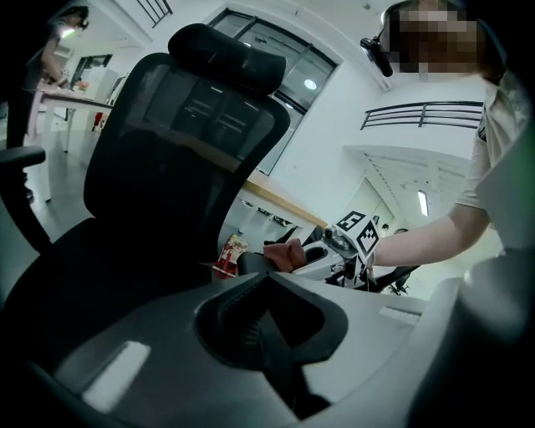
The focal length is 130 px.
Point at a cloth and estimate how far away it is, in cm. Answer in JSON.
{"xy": [288, 256], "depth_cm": 22.0}
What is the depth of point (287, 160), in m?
2.648
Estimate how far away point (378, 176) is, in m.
3.079
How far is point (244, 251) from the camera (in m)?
1.052
